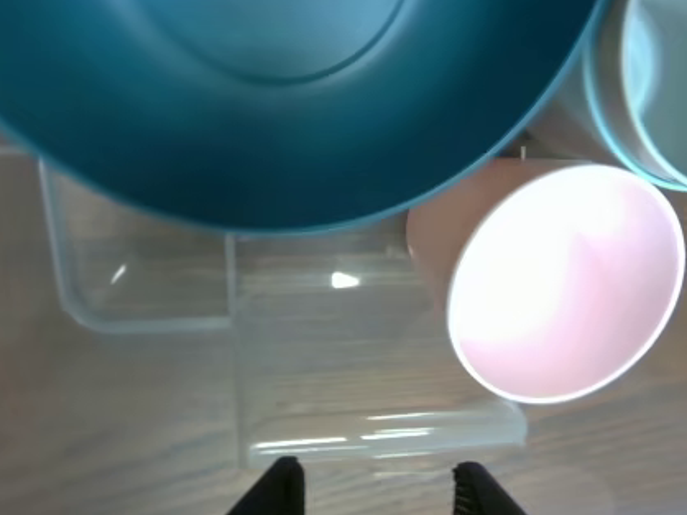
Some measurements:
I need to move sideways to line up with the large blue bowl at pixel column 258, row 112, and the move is 4 cm left.
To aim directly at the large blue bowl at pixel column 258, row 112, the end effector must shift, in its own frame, up.
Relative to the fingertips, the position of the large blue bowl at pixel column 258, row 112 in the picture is higher.
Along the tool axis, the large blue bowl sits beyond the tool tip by 12 cm.
